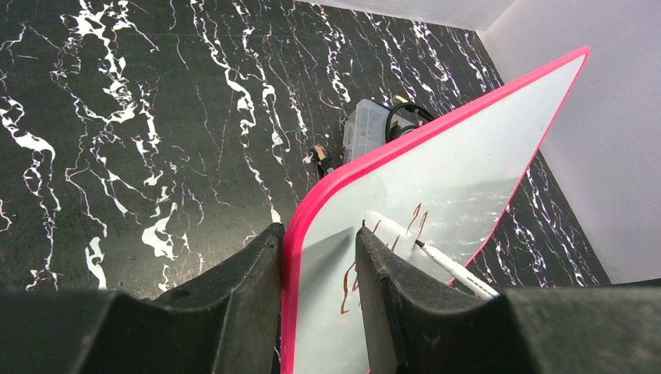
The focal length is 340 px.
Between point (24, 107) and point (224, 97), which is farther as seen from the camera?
point (224, 97)

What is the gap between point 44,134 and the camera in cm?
30.9

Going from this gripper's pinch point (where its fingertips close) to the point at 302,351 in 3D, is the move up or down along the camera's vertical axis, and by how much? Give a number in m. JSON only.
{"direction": "down", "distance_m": 0.067}

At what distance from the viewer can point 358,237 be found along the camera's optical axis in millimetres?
130

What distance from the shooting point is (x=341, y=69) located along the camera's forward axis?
21.71 inches

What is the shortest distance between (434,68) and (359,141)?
349 mm

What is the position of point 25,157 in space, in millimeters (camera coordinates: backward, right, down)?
(-295, -266, -30)

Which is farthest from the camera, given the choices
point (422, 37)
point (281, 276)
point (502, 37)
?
point (502, 37)

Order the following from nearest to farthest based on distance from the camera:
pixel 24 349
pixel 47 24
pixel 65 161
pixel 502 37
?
pixel 24 349 → pixel 65 161 → pixel 47 24 → pixel 502 37

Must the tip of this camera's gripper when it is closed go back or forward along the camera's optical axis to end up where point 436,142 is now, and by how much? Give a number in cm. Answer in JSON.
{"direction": "forward", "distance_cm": 2.0}

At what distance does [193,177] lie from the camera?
1.197ft

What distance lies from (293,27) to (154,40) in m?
0.22

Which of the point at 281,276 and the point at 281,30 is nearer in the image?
the point at 281,276

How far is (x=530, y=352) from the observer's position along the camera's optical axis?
30mm

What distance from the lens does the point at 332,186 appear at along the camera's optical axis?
122mm

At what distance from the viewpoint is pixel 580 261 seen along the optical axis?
2.305 feet

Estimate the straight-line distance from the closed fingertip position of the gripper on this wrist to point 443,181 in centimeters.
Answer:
9.6

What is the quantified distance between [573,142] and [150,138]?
2.864 feet

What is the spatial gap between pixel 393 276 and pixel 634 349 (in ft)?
0.19

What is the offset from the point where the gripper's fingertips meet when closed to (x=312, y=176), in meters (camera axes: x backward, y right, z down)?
(-0.295, -0.013, -0.036)

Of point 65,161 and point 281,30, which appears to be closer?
point 65,161

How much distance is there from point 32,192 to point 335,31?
48.9 cm

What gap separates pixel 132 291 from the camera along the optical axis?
29.9cm

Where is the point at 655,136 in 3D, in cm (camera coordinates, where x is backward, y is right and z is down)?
(-66.4, 65.9, -10.7)

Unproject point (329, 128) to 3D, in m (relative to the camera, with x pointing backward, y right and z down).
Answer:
(-0.491, 0.007, -0.091)

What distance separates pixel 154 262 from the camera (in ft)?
1.04

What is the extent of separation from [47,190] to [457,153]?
339 mm
